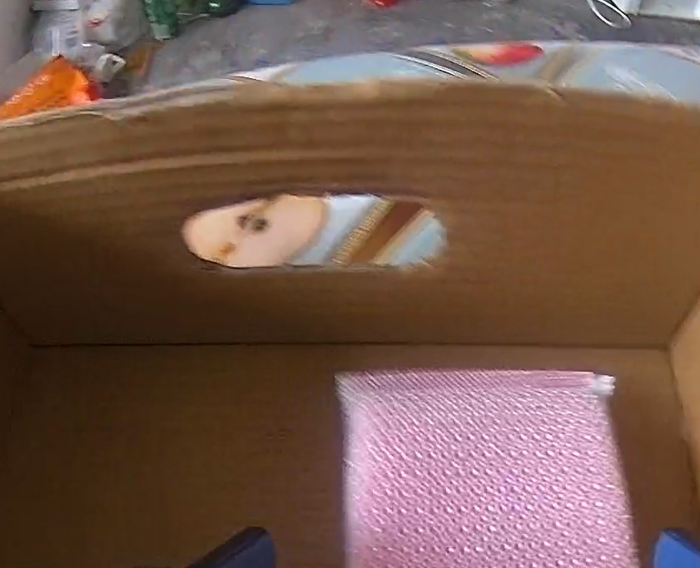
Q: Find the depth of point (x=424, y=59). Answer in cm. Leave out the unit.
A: 37.2
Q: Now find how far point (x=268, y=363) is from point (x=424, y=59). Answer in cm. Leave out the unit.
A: 23.7
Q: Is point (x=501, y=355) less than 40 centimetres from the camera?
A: yep
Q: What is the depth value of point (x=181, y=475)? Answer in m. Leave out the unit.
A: 0.202
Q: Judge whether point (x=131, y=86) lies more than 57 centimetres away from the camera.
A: yep
